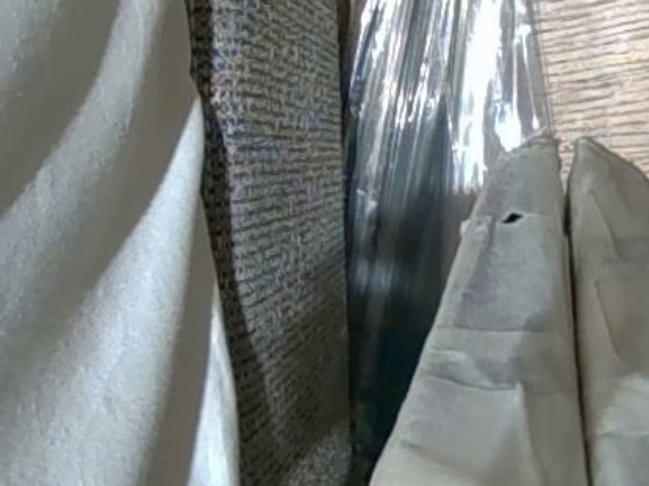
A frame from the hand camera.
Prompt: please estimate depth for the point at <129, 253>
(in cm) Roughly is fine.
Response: 23 centimeters

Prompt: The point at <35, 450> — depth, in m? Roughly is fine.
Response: 0.20 meters

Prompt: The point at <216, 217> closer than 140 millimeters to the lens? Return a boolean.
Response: false

